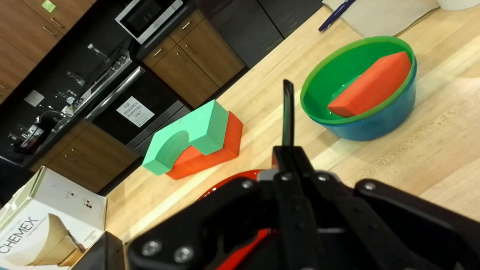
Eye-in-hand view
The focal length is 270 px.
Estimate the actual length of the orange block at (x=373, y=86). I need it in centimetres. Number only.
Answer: 8.2
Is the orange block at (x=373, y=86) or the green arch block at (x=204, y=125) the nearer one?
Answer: orange block
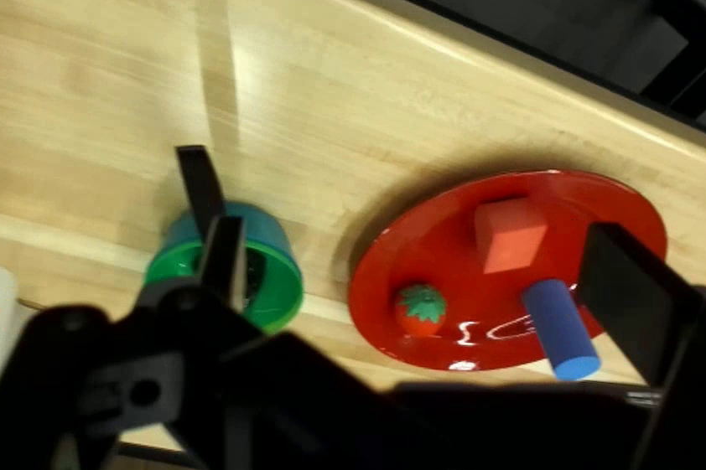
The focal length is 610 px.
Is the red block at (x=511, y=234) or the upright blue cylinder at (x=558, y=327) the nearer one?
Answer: red block
